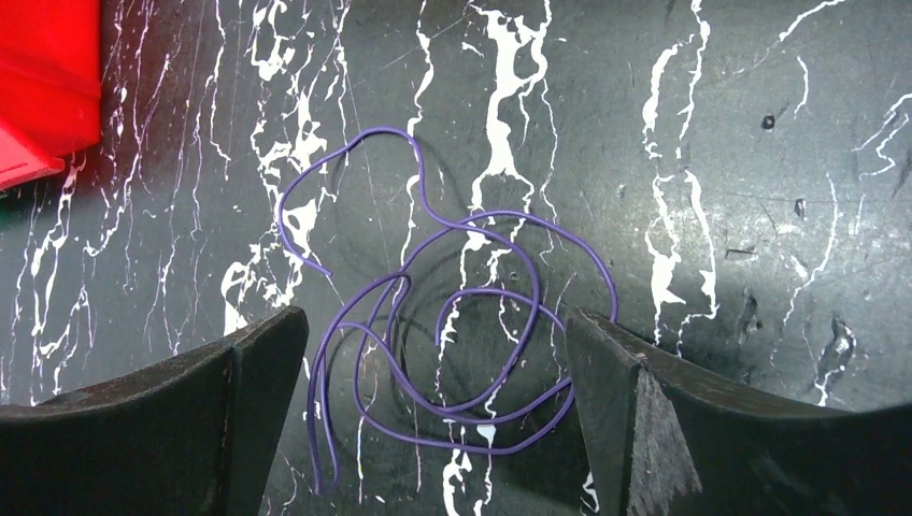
The red bin at <48, 27> on the left side of the tool? Write 1 for yes and 0 for no. Answer: 1
if the hand moves 8.7 centimetres straight ahead, does it still fall short of the red bin at <48, 27>
Write 1 for yes and 0 for no. Answer: 1
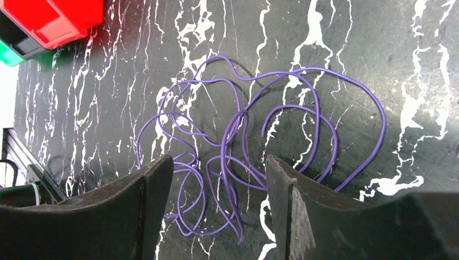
The red bin at <56, 21> on the left side of the tool? Write 1 for yes and 0 for no. Answer: 1
if the hand moves 10 centimetres straight ahead, does it still fall short of the red bin at <56, 21>
Write 1 for yes and 0 for no. Answer: 1
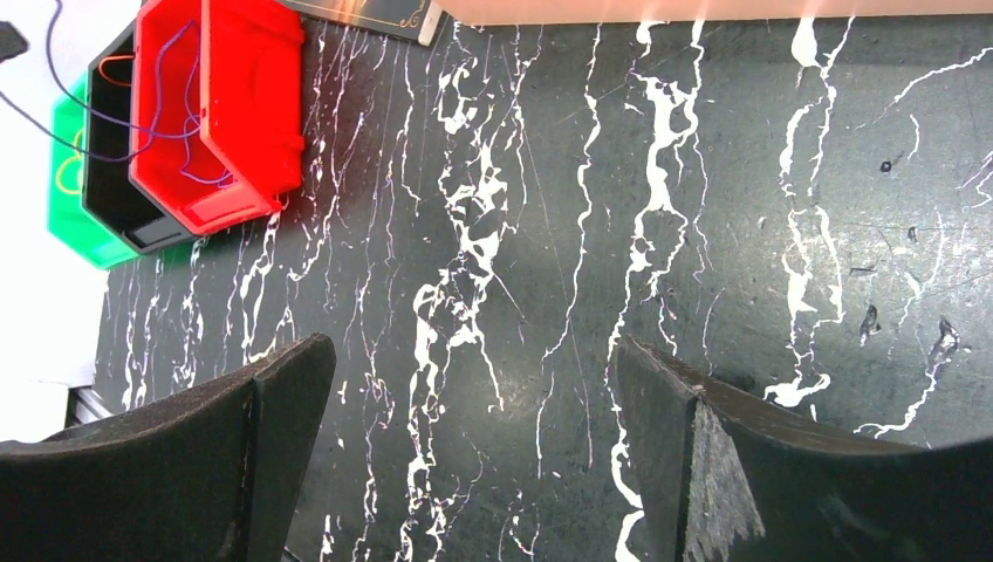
The dark book at <415, 28> on the left side of the tool? Write 1 for yes and 0 for no. Answer: 1
if the hand moves 10 centimetres straight ahead, does it still fall short of the red bin at <201, 170>
Write 1 for yes and 0 for no. Answer: 1
